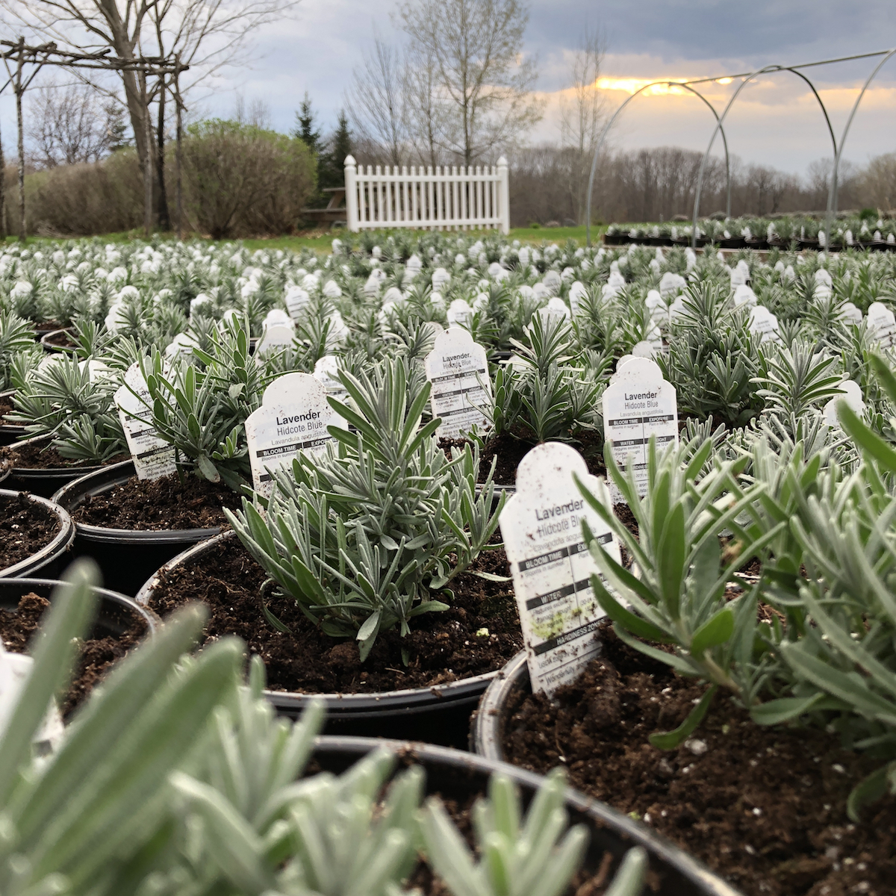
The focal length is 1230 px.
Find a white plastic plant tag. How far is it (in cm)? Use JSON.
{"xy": [555, 561], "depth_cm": 49.6}
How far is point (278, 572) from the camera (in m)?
0.540
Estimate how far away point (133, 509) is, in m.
0.718
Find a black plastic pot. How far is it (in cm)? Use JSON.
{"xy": [372, 708], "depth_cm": 50.4}
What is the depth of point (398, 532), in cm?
55.5
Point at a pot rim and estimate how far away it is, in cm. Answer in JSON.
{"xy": [340, 699], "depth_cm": 50.3}
